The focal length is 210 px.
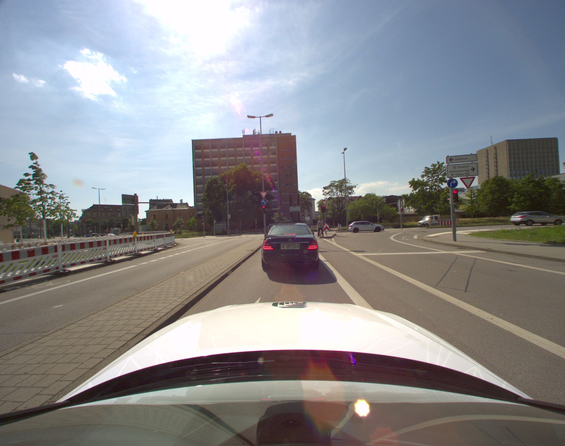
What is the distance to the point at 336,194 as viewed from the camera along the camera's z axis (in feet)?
252

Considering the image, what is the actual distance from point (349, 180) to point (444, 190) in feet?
98.8

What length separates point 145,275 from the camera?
267 inches

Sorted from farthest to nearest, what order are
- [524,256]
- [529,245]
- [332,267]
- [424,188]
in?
[424,188] → [529,245] → [524,256] → [332,267]

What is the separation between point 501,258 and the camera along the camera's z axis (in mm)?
7948

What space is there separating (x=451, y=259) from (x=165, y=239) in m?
17.8

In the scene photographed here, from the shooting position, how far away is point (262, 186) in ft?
199

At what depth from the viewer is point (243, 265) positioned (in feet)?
24.7

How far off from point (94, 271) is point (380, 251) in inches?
486

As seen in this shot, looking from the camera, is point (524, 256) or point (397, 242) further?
point (397, 242)

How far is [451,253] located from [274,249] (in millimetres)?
8484

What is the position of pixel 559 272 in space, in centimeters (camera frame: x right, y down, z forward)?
(747, 137, 577)

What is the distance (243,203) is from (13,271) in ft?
164

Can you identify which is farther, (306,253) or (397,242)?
(397,242)

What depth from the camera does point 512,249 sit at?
922 cm

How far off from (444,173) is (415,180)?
151ft

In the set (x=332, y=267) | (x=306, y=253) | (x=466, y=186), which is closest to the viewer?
(x=306, y=253)

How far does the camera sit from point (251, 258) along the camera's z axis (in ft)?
29.5

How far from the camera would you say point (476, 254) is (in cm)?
898

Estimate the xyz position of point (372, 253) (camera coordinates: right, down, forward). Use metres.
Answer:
(4.08, 1.47, 10.03)

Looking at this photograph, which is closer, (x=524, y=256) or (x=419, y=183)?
(x=524, y=256)

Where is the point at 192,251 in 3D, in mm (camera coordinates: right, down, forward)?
(-5718, 1810, 12901)

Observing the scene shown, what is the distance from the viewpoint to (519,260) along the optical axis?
7.44m
